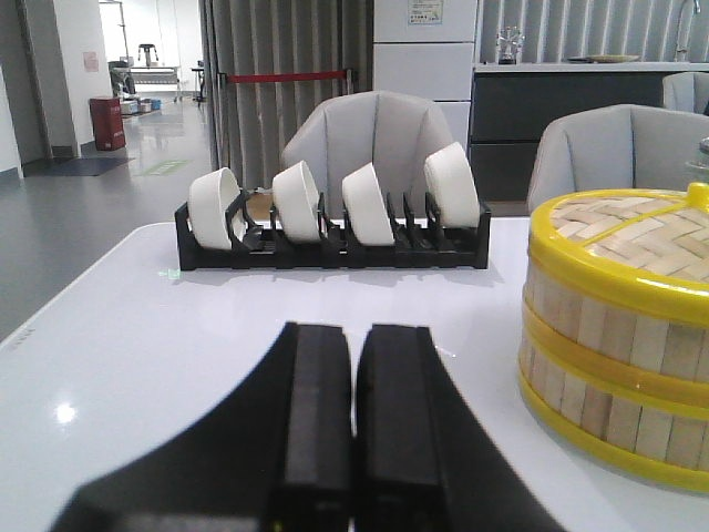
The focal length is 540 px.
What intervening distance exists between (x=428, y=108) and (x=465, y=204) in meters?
0.89

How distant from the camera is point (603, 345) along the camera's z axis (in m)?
0.36

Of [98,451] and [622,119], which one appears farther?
[622,119]

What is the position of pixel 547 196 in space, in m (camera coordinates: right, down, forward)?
(0.354, -0.082, 1.004)

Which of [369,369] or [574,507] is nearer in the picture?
[369,369]

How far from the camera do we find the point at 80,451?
387 millimetres

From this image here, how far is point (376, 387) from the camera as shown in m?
0.11

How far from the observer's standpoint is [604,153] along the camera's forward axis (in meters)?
1.09

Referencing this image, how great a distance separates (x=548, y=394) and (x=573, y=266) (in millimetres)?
106

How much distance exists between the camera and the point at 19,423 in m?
0.41

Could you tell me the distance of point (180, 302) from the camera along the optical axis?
2.031 ft

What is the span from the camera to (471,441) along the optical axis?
0.321 feet

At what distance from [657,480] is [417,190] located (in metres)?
1.18

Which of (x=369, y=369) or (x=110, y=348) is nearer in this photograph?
(x=369, y=369)

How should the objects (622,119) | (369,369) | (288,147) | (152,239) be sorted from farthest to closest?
1. (288,147)
2. (622,119)
3. (152,239)
4. (369,369)

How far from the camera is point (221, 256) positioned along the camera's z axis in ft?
2.32

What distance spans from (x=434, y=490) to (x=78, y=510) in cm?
5.2

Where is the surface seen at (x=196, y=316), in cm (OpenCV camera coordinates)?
(-17.1, 8.1, 58.6)

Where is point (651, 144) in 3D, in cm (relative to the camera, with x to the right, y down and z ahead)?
(58.2, -19.0, 107.5)

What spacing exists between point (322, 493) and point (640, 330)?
1.005 ft

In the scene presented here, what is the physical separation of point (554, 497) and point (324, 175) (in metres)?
1.28

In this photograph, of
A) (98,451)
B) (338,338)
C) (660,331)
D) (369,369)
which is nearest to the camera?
(369,369)

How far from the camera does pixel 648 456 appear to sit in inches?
13.96
